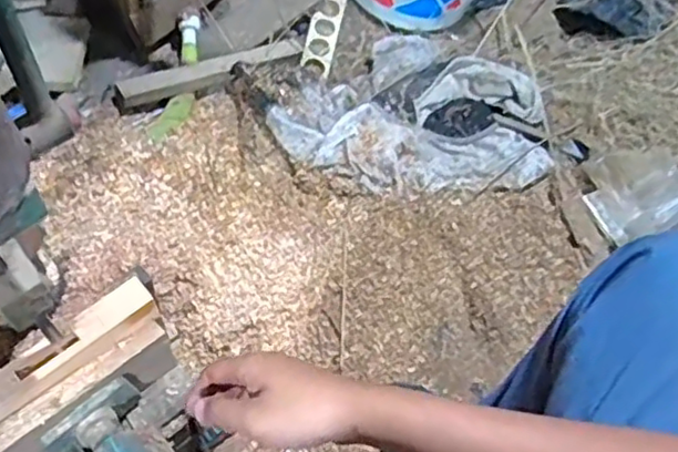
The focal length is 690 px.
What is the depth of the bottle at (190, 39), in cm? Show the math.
Edge pixels: (189, 14), (189, 65)
Real size ≈ 9.1 cm
Size in the image = 65 − 14 = 51 px
Distance from the camera = focal length × real size / size in the image = 690 × 9.1 / 51 = 123.1 cm
